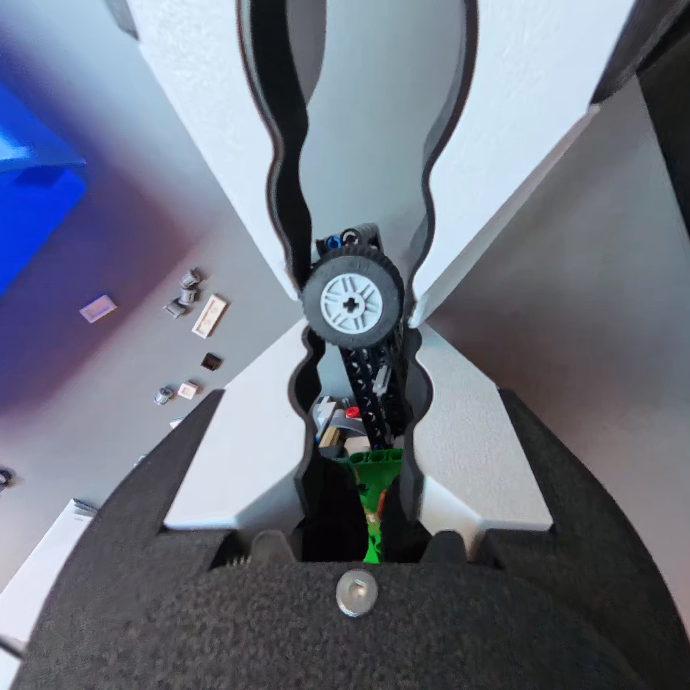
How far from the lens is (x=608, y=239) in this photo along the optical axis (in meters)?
0.169

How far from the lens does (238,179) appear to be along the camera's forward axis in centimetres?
7.4

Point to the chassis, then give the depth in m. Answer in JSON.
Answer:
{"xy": [374, 384], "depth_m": 0.124}

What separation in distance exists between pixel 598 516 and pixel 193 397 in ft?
0.654

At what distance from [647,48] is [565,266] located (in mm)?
151

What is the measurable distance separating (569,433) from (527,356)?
69 millimetres

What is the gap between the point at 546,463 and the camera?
2.79 inches

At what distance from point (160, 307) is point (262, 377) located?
116mm

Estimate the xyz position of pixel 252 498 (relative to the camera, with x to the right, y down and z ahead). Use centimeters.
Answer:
(-1.8, 3.0, 6.6)

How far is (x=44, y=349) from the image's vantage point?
0.639ft

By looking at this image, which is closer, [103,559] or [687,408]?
[103,559]

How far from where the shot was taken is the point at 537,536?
5.8 cm

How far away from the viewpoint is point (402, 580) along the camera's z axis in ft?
0.162

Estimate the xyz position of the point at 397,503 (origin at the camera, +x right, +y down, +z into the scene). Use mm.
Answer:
(14, 43, 90)

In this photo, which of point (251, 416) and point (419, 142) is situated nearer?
point (251, 416)

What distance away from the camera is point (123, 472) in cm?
22.7

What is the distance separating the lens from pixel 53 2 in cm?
14.0

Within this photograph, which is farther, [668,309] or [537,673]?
[668,309]
